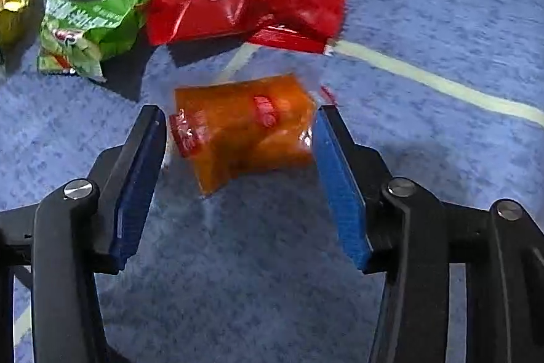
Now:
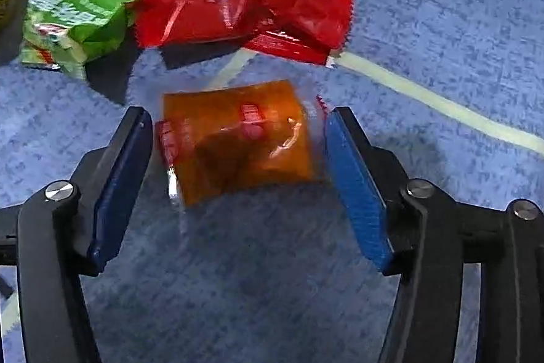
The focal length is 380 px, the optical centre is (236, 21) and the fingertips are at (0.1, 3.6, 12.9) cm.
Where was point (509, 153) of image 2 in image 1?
[504, 123]
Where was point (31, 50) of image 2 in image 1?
[48, 57]
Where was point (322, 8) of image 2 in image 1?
[317, 1]
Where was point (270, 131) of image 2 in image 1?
[281, 118]
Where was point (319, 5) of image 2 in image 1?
out of view
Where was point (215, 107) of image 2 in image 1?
[225, 100]
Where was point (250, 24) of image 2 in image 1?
[251, 20]
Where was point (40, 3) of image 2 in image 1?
[55, 12]
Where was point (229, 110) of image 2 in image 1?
[238, 102]
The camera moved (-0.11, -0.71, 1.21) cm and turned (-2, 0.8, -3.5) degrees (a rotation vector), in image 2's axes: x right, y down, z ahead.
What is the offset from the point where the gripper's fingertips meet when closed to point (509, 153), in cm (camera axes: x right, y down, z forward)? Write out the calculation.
In image 1: (504, 123)
Lens distortion: too large to triangulate
Depth by eye ≈ 11.3 cm
Right of the camera ≈ 10.6 cm
Down from the camera ≈ 5.1 cm
Offset = (right, down, depth) − fingertips = (10.6, 5.1, 11.3) − (0.1, 3.6, 12.9) = (10.5, 1.5, -1.6) cm
Would the fingertips close on that exact spot? no
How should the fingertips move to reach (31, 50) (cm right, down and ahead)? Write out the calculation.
In image 1: (48, 57)
Lens distortion: large, but it has little effect on this depth
Without the rotation = (48, 57) rotated by (2, -0.8, 3.5) degrees = (40, 32)
Shift in y = 32 − 50 = -18 px
Pixels from centre = 32 − 21 = 11 px
Depth = (focal length × move down − pixels from centre × move ahead) ÷ shift = (380 × (-0.71) − 11 × 1.21) ÷ (-18) = (-269.8 − 13.31) ÷ (-18) = -283.11 ÷ (-18) = 15.7 cm
Right of the camera ≈ -9.4 cm
Down from the camera ≈ 1.3 cm
Offset = (right, down, depth) − fingertips = (-9.4, 1.3, 15.7) − (0.1, 3.6, 12.9) = (-9.5, -2.3, 2.8) cm
Would the fingertips close on that exact spot? no
